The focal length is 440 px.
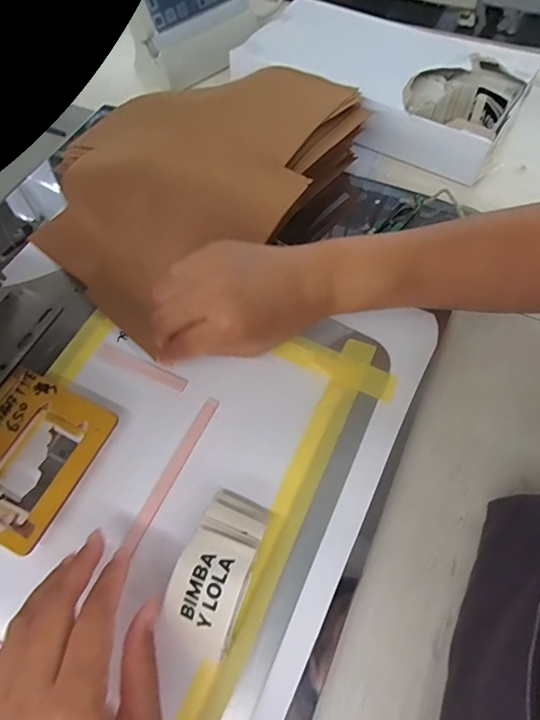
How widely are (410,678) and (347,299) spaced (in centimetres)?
24.8

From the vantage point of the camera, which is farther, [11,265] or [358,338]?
[11,265]

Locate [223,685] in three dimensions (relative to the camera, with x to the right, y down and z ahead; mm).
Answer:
(-28, 194, 265)

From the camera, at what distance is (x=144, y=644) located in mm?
235

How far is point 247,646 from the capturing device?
27.6 cm

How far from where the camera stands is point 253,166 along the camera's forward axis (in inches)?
14.43

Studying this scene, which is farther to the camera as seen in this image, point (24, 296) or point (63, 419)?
point (24, 296)

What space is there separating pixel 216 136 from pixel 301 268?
0.596ft

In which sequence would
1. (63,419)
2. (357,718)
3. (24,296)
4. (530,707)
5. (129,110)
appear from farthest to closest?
(129,110), (24,296), (63,419), (357,718), (530,707)

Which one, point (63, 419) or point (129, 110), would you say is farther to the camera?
point (129, 110)

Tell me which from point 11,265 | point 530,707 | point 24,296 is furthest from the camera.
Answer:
point 11,265

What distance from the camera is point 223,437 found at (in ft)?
1.095

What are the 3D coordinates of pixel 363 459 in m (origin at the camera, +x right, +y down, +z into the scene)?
(0.068, 0.072, 0.324)

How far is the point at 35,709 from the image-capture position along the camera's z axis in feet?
0.620

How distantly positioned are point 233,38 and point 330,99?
24.2 cm

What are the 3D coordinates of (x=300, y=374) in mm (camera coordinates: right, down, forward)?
(24, 12, 351)

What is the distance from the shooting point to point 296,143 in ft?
1.269

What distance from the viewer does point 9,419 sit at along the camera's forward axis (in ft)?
1.056

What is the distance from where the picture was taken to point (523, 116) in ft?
1.664

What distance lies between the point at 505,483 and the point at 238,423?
0.201 meters

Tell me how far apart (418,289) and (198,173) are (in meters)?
0.211

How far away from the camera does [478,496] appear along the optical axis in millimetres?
324

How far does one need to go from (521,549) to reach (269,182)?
30.1cm
